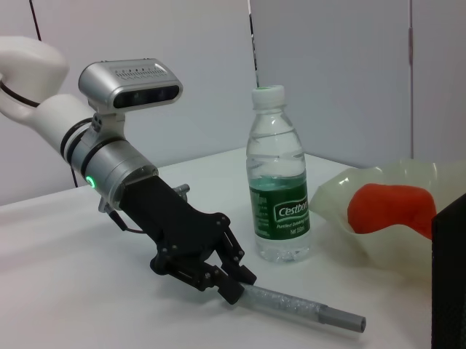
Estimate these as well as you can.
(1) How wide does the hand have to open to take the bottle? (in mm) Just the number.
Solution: 58
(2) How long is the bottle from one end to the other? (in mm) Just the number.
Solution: 174
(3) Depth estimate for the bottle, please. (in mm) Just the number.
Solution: 421
